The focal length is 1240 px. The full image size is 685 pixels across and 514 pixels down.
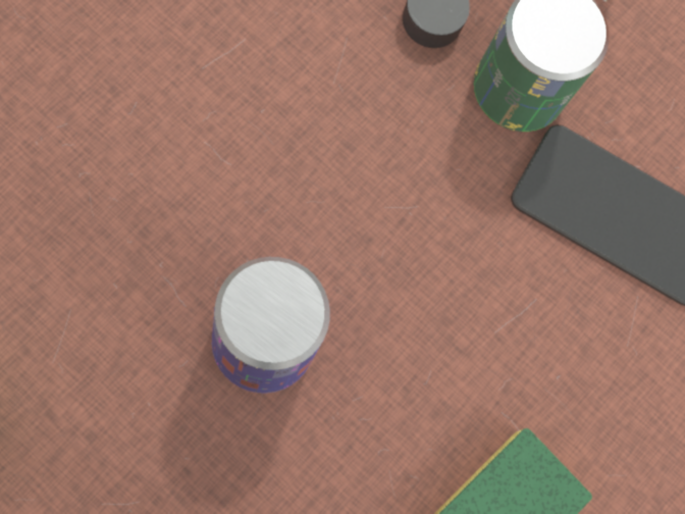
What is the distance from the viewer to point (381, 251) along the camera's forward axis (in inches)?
36.26

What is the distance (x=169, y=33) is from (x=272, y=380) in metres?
0.293

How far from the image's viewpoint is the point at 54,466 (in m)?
0.854

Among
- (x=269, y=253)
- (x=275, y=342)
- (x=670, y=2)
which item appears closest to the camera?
(x=275, y=342)

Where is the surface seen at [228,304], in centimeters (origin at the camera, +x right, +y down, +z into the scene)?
(-7.2, 3.0, 78.5)

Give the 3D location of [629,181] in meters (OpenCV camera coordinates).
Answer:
(0.220, -0.058, 0.950)

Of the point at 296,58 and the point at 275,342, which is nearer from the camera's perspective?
the point at 275,342

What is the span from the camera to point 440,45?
96.4 centimetres

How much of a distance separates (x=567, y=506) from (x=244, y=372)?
0.246 metres

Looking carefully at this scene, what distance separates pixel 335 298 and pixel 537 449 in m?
0.180

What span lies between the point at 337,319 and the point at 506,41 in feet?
0.761

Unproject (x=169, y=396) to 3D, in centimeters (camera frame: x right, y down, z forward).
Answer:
(-12.3, 9.9, 87.5)

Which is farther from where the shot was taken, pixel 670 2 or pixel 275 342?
pixel 670 2

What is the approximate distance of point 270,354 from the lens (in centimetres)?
78.0

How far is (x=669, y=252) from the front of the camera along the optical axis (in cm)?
93.9

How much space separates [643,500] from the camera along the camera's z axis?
898 millimetres

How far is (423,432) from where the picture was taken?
891 millimetres

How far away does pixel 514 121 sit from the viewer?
93.7 centimetres

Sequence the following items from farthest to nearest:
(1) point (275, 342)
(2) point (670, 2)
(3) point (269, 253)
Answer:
(2) point (670, 2) → (3) point (269, 253) → (1) point (275, 342)

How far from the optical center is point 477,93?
950 mm

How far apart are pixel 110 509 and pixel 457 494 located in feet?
0.789

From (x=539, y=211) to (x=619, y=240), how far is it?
64 millimetres

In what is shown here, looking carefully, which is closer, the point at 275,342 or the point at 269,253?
the point at 275,342
